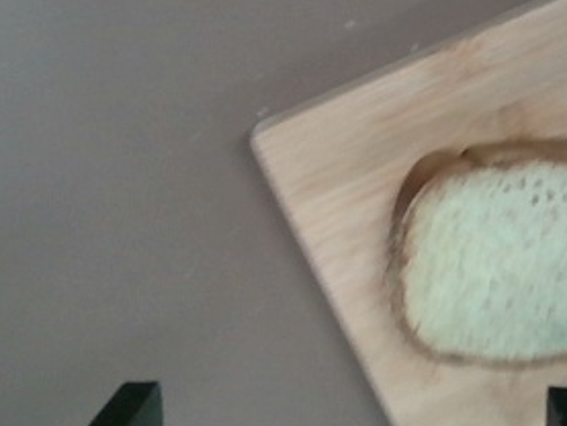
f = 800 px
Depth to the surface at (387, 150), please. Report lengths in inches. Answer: 13.8 in
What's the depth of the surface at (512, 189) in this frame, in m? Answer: 0.345 m
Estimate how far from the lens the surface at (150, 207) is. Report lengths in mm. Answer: 371 mm
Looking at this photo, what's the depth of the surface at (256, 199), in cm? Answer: 37.2 cm
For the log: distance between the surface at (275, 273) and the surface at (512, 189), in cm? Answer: 11.9 cm
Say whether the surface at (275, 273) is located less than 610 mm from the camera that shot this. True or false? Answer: true
